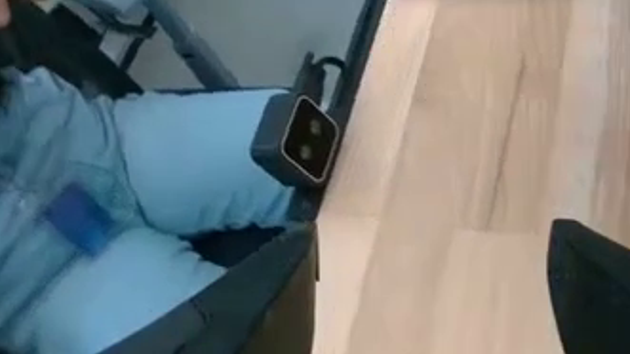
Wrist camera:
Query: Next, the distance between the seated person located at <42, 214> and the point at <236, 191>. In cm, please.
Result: About 22.2 cm.
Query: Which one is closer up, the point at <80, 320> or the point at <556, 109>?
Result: That would be the point at <556, 109>.
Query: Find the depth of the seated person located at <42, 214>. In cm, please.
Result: I'd estimate 73.1 cm.
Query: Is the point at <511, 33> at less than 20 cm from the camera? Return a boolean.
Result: False
